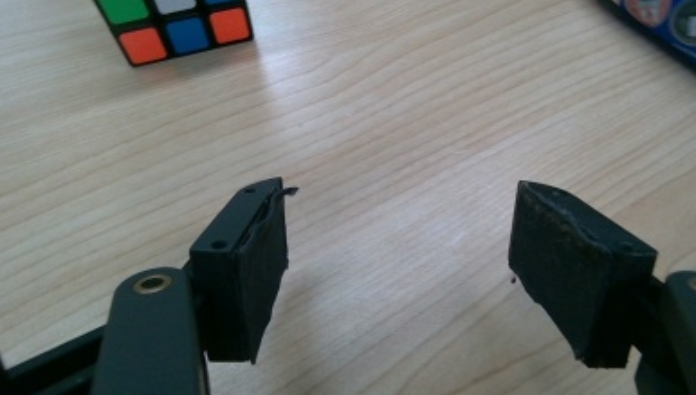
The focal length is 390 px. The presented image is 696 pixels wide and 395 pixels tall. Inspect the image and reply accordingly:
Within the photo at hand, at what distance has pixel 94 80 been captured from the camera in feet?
0.56

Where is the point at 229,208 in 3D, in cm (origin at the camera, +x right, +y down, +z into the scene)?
(-2.5, 0.2, 8.4)

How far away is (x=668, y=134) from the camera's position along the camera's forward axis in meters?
0.15

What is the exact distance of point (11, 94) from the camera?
0.17m

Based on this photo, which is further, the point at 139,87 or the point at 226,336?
the point at 139,87

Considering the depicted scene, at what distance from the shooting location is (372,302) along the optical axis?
0.11 m

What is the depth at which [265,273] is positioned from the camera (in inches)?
3.26

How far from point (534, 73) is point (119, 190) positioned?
17.2 cm

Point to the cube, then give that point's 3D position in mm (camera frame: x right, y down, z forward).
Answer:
[172, 20], at (-72, -73, 163)

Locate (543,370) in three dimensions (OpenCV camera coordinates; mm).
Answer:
(53, 47, 103)

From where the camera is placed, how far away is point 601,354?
0.07 m

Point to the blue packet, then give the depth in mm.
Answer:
[691, 31], 159 mm

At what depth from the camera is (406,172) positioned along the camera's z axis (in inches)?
5.51

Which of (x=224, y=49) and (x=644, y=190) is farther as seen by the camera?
(x=224, y=49)

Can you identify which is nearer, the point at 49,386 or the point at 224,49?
the point at 49,386

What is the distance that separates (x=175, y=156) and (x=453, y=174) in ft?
0.33

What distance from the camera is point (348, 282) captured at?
0.12 metres

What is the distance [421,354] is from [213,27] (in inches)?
6.10

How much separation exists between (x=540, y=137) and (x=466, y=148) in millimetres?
30
